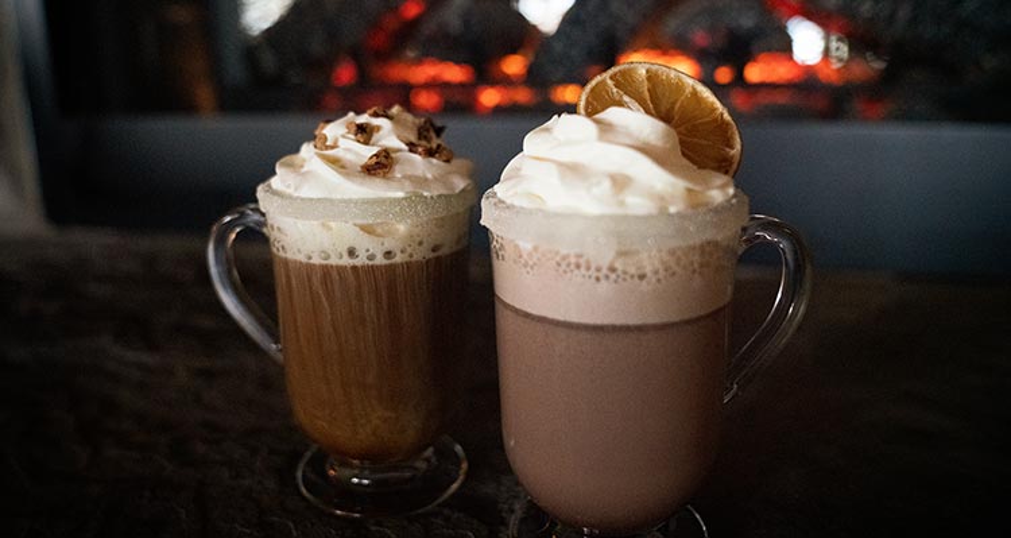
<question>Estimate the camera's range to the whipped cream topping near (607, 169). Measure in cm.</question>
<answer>35.8</answer>
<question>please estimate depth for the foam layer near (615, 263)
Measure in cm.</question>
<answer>35.3</answer>
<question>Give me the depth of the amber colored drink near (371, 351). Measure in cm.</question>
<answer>42.4</answer>
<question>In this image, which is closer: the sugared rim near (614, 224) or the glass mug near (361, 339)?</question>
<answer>sugared rim</answer>
